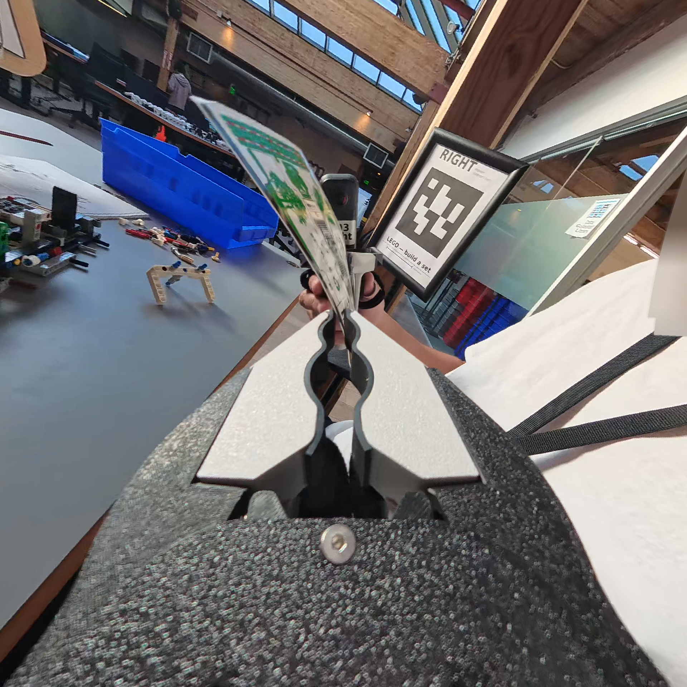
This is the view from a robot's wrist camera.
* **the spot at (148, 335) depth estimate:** 26.8 cm
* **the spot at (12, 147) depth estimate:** 47.6 cm
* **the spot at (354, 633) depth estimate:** 4.0 cm
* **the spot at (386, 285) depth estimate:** 94.9 cm
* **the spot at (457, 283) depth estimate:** 432.3 cm
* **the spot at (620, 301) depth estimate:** 27.9 cm
